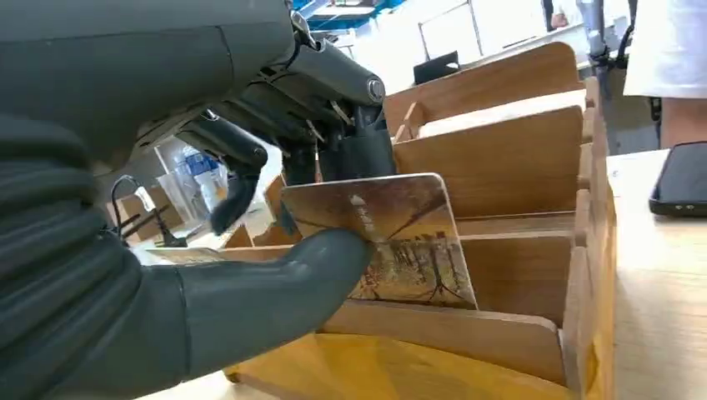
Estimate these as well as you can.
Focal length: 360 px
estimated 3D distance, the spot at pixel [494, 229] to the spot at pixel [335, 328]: 0.10 m
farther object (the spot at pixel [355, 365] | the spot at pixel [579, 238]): the spot at pixel [355, 365]
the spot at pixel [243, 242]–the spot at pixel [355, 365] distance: 0.13 m
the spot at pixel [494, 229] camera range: 0.20 m
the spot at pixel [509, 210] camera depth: 0.20 m
